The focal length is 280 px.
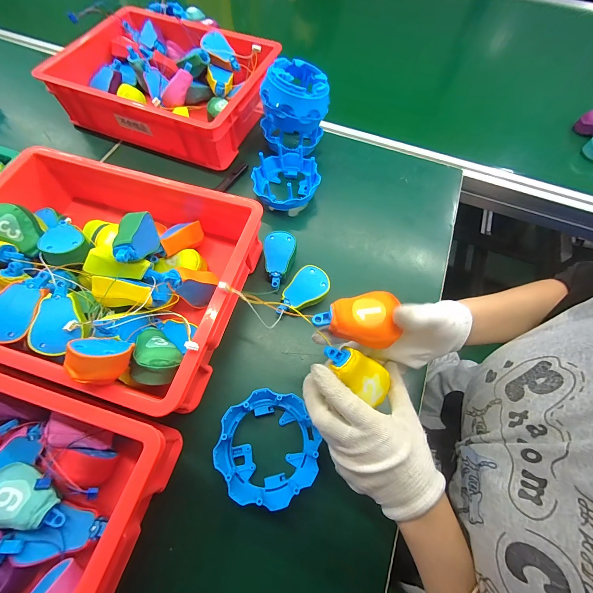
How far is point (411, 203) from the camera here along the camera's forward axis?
532 millimetres

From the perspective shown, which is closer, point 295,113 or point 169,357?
point 169,357

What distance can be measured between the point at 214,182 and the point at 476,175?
0.481 metres

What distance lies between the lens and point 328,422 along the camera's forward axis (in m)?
0.237

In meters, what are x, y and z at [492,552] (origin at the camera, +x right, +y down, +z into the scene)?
(0.142, 0.185, 0.205)

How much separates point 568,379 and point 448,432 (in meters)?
0.184

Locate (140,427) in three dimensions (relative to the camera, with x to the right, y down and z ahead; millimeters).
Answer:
(-143, 120, 259)

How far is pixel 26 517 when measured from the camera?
0.237 meters

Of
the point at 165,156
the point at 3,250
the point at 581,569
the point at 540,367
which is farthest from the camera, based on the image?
the point at 165,156

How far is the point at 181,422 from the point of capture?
31.9 centimetres

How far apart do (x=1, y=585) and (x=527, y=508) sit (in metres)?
0.421

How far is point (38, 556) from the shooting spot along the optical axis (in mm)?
242

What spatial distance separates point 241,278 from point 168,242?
4.33 inches

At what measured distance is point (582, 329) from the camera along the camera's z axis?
0.215 metres

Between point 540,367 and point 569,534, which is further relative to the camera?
point 540,367

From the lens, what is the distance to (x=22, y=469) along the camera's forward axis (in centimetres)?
25.7

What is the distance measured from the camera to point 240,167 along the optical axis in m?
0.487

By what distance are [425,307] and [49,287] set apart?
388 millimetres

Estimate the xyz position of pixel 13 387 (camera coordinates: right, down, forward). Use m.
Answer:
(-0.257, 0.083, 0.257)

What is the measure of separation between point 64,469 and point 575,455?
0.402 meters

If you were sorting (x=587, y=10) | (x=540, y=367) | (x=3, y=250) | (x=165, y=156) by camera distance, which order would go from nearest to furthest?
(x=540, y=367) < (x=3, y=250) < (x=165, y=156) < (x=587, y=10)

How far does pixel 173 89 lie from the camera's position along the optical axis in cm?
49.8

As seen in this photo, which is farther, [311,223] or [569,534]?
[311,223]
